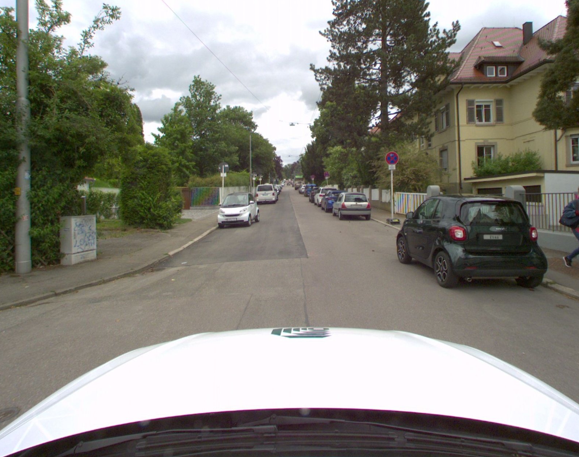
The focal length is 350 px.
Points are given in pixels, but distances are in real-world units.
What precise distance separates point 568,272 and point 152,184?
44.0 feet

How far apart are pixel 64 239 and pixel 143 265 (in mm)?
1855

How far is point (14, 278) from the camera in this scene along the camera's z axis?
682 centimetres

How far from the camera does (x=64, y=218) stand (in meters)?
8.22

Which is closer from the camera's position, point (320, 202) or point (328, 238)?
point (328, 238)

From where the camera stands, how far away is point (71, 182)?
8211 mm

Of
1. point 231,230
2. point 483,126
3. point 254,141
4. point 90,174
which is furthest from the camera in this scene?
point 254,141

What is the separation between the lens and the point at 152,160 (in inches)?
561

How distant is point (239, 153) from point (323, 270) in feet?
152

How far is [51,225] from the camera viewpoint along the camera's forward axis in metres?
7.92

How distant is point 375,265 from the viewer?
745 centimetres

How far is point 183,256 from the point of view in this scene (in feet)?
31.2

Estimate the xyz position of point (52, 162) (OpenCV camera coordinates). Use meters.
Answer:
(-5.23, -1.45, 7.80)

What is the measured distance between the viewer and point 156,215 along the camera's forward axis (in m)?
14.5

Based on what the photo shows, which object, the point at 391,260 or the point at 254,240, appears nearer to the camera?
the point at 391,260

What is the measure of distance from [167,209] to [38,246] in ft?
23.2

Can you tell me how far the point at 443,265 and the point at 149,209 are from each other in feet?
38.9

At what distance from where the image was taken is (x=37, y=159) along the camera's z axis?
24.7 ft

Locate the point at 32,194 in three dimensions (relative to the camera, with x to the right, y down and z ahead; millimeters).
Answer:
(-5342, -722, 7429)

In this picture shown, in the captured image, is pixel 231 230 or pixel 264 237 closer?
pixel 264 237

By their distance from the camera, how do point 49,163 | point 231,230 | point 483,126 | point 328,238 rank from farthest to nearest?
point 483,126 → point 231,230 → point 328,238 → point 49,163

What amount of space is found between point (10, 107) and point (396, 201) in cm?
1840

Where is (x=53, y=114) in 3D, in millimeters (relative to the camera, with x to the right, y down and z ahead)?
(-4971, -2387, 7328)
